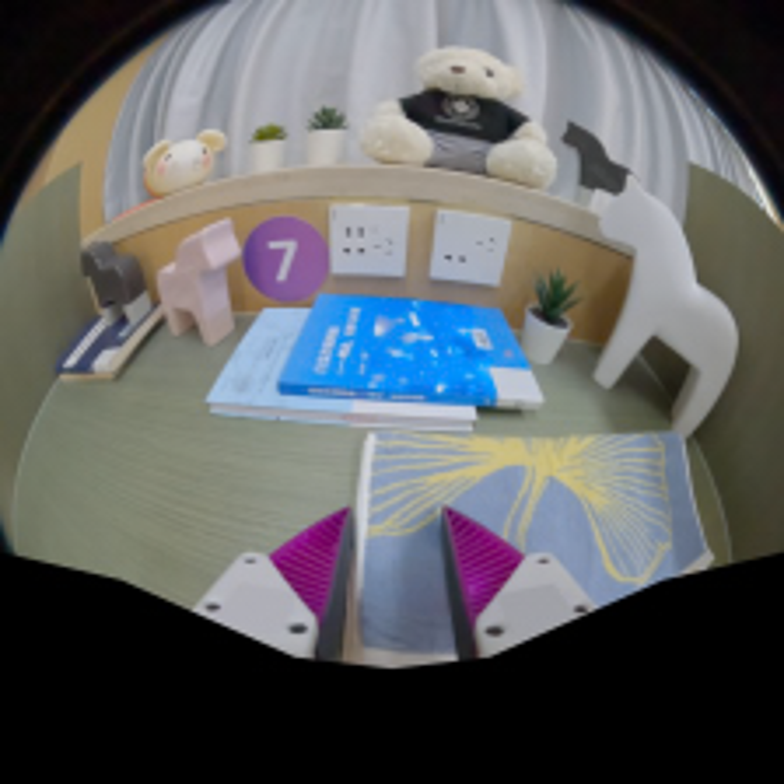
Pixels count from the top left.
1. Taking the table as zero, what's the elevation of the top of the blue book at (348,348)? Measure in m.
0.032
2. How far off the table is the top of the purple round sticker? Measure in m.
0.123
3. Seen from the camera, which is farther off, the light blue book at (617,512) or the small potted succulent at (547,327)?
small potted succulent
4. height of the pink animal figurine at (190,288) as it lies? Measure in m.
0.141
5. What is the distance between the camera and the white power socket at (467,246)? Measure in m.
0.320
